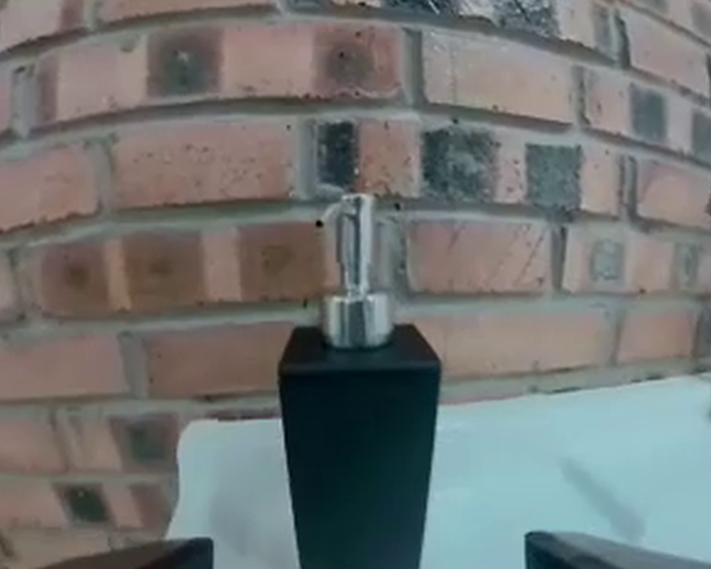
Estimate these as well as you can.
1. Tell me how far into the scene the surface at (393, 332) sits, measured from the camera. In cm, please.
16.9 cm
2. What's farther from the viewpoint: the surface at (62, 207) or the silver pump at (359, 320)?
the surface at (62, 207)
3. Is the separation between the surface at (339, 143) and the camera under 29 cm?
yes
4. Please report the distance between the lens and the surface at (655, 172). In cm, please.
26.2 cm
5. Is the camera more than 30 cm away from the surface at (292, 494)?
no
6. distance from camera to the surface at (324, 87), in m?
0.223 m
